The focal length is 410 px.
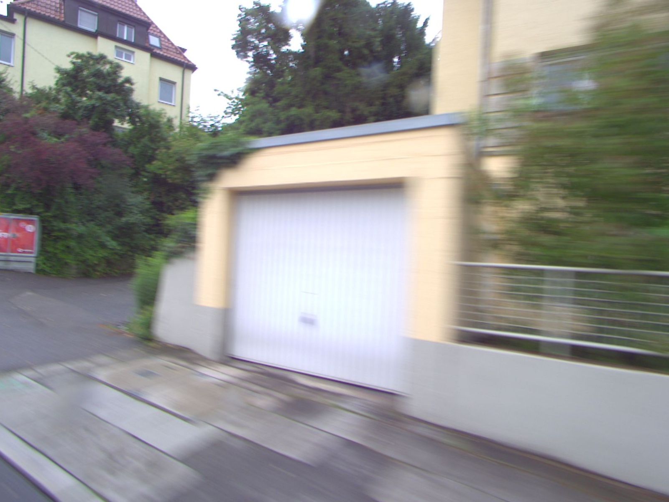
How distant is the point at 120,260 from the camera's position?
1268cm

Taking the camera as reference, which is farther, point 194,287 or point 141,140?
point 141,140

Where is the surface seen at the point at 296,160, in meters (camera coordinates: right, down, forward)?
(-0.43, -0.95, 4.53)

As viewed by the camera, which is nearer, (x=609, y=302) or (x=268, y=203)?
(x=609, y=302)

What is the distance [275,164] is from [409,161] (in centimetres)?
156

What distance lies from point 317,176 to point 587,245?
263 cm

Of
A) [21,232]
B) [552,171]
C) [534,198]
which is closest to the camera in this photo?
[534,198]

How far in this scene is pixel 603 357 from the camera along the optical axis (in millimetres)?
3756

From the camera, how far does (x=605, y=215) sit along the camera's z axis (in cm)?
353

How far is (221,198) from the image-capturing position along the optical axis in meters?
5.05

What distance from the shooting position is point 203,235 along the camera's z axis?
517cm

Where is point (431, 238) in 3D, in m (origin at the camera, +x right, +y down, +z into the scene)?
(0.87, -0.11, 3.80)

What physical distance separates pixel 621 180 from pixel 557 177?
51 cm

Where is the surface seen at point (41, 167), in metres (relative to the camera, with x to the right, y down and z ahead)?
(-6.73, -1.83, 9.20)

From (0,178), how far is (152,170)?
17.9ft

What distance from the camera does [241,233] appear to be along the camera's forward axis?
518cm

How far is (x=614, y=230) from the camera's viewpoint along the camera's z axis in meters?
3.32

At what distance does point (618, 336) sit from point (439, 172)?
2.00m

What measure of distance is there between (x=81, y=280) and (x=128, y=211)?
2986 millimetres

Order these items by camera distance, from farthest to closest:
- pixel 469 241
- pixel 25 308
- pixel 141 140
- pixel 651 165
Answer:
pixel 141 140 → pixel 25 308 → pixel 469 241 → pixel 651 165

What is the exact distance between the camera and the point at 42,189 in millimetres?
9541

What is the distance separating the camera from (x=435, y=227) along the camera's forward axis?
12.4 ft

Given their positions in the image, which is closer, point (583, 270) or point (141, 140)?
point (583, 270)
